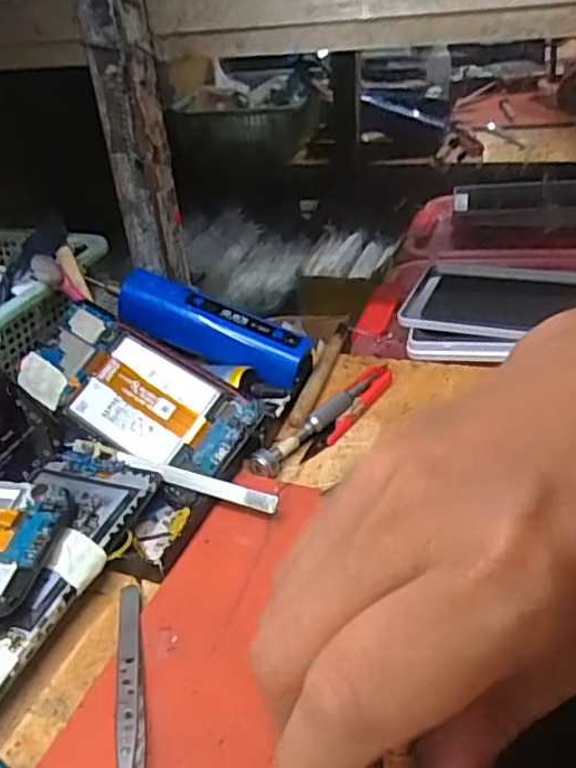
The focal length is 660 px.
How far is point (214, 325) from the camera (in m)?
0.431
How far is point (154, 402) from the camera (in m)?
0.380
